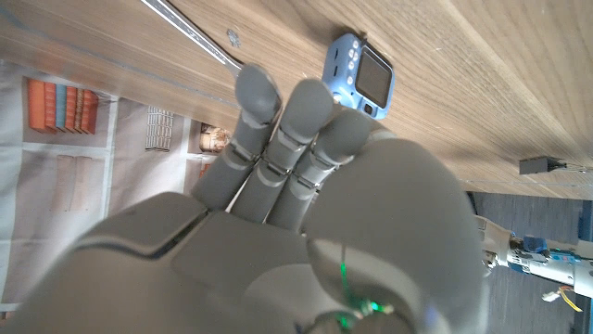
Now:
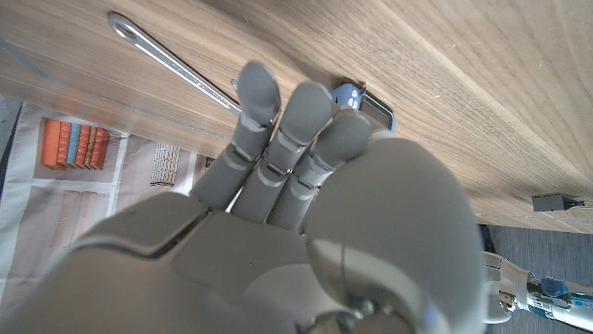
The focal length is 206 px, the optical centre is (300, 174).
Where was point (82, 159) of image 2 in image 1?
[72, 122]
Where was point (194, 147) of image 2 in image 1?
[188, 112]
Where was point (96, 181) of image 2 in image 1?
[90, 146]
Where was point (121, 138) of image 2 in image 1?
[111, 101]
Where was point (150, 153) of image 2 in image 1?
[143, 118]
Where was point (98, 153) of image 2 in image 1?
[88, 117]
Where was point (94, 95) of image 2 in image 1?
[79, 49]
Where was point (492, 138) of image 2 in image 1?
[488, 97]
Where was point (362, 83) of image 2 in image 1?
[363, 33]
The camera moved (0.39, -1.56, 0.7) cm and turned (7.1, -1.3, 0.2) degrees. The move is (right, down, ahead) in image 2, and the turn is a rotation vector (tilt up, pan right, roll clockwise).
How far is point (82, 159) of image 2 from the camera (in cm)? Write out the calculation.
Same point in image 1: (72, 122)
Lens distortion: small
Corrected for the turn = (72, 122) rotated by (-7.1, 1.3, -0.2) degrees = (87, 150)
Shift in y = 150 − 159 = -9 px, too small to triangulate
Depth by eye ≈ 53.9 cm
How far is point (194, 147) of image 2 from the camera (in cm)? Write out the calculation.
Same point in image 1: (188, 112)
Lens distortion: small
Corrected for the turn = (188, 112) rotated by (-7.1, 1.3, -0.2) degrees = (197, 140)
Shift in y = 140 − 147 = -7 px, too small to triangulate
Depth by eye ≈ 57.4 cm
